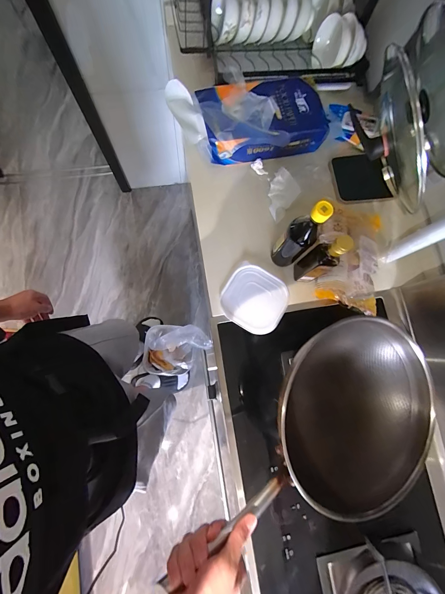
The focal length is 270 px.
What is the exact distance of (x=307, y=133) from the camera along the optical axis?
26.53 inches

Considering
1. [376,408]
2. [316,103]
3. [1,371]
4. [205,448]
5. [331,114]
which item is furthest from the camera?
[205,448]

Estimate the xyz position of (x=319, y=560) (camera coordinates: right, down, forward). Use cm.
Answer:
(21.2, 57.4, 59.1)

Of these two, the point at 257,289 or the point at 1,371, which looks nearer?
the point at 1,371

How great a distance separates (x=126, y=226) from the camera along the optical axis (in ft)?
5.305

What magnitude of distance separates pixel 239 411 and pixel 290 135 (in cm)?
78.2

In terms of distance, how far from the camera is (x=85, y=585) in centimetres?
122.7

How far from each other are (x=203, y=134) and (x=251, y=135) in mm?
116

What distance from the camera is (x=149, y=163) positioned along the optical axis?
148.7cm

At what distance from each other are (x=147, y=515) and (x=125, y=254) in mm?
1331

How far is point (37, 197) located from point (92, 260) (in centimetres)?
57.1

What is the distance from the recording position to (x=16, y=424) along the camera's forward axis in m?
0.281

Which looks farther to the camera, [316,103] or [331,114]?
[331,114]

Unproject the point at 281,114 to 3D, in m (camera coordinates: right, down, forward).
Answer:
(0.148, -0.456, 0.677)

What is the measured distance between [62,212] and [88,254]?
36.2 centimetres

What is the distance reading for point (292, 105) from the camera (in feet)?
2.226

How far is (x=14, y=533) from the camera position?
0.220 m

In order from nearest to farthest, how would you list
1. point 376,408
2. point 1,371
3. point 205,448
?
point 1,371 → point 376,408 → point 205,448

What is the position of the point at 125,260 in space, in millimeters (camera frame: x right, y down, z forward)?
(-548, -207, 1533)

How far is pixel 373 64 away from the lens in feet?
2.270

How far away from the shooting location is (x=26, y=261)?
1.540 metres

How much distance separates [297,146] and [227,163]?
0.621 ft

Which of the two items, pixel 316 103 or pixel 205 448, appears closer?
pixel 316 103
